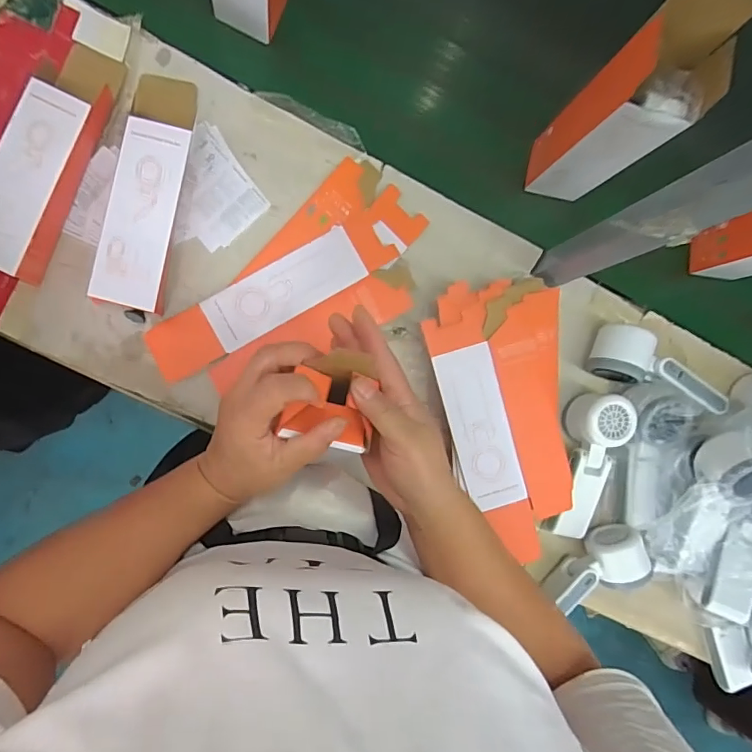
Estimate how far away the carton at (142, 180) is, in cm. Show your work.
Endpoints: (167, 77), (120, 306)
True size: about 23.3 cm
Size in pixels = sqrt((167 - 120)^2 + (306 - 77)^2) = 234 px
Focal length: about 500 px
Depth = focal length * true size / size in pixels = 500 * 23.3 / 234 = 49.8 cm
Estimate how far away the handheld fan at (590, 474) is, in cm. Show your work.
Endpoints: (602, 395), (580, 539)
True size: about 16.4 cm
Size in pixels = sqrt((602 - 580)^2 + (539 - 395)^2) = 146 px
Depth = focal length * true size / size in pixels = 500 * 16.4 / 146 = 56.2 cm
